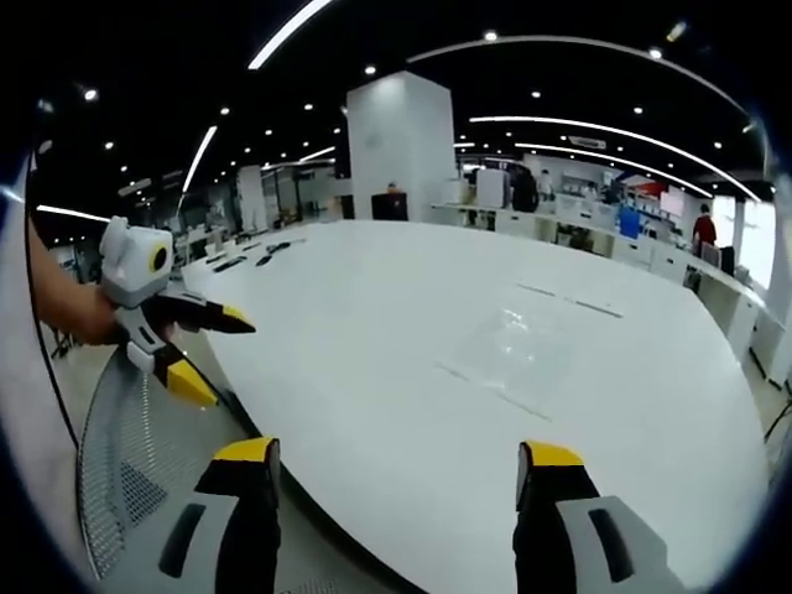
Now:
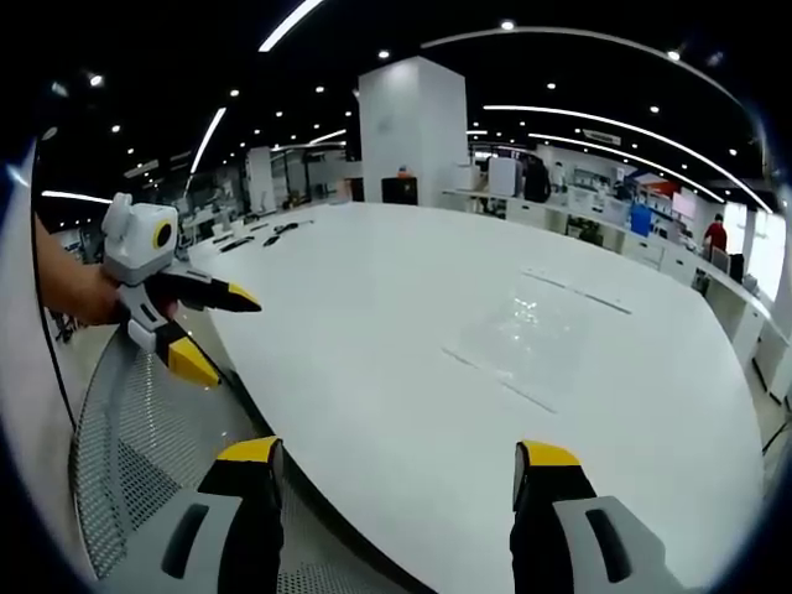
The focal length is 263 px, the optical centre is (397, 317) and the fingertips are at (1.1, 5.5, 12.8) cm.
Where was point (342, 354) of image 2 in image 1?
[336, 372]
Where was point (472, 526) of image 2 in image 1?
[468, 532]
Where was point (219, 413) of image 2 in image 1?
[217, 433]
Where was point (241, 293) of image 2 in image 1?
[236, 315]
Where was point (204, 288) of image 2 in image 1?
[200, 311]
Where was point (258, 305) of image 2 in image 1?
[252, 326]
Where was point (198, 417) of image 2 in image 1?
[197, 436]
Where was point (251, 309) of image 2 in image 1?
[246, 331]
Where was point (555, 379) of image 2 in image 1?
[548, 386]
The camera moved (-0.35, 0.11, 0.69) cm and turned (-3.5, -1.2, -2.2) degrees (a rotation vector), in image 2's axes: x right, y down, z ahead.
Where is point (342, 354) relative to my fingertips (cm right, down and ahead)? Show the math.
Same point in image 1: (336, 372)
Lens distortion: small
Corrected for the turn = (336, 372) rotated by (3.5, 1.2, 2.2) degrees = (341, 353)
Shift in x = 341 − 342 = -1 px, too small to triangulate
Depth ≈ 33.5 cm
Right of the camera ≈ -7.2 cm
Down from the camera ≈ 4.8 cm
Offset = (right, down, depth) − fingertips = (-7.2, 4.8, 33.5) − (1.1, 5.5, 12.8) = (-8.3, -0.7, 20.7) cm
Between the fingers? no
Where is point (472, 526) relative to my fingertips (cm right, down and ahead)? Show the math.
Same point in image 1: (468, 532)
Lens distortion: too large to triangulate
Depth ≈ 14.8 cm
Right of the camera ≈ 5.8 cm
Down from the camera ≈ 16.1 cm
Offset = (right, down, depth) − fingertips = (5.8, 16.1, 14.8) − (1.1, 5.5, 12.8) = (4.7, 10.6, 2.0) cm
Between the fingers? no
